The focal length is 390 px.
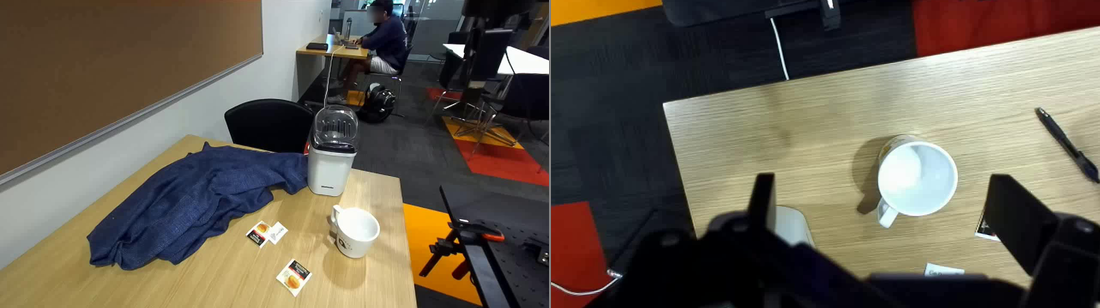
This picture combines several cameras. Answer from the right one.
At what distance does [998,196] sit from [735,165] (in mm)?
469

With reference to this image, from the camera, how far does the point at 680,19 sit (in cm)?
54.5

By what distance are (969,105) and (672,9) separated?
17.28 inches

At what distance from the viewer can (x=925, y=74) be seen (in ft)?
1.766

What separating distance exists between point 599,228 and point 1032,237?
5.204 feet

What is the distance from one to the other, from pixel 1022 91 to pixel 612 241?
56.49 inches

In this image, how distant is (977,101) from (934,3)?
754mm

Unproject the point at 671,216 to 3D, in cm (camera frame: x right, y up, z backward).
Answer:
(-55.7, -22.8, -139.1)

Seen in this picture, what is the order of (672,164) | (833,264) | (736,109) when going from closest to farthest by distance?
(833,264), (736,109), (672,164)

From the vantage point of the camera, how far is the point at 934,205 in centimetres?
49.3

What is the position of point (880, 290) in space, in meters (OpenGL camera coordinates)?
(0.012, -0.029, -0.085)

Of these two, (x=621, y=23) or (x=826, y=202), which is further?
(x=621, y=23)

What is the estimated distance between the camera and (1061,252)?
100mm

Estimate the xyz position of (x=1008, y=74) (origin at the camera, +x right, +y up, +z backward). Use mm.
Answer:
(246, 107, -539)

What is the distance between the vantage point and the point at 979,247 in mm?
605

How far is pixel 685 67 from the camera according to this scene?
125.6 cm

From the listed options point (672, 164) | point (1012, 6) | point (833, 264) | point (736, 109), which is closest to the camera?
point (833, 264)

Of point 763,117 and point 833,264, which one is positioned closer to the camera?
point 833,264

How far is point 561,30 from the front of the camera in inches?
48.32

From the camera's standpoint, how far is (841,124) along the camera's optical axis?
55.8 cm

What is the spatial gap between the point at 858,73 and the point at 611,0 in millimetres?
1051

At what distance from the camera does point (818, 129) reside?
22.07 inches

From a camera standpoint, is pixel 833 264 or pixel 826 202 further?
pixel 826 202
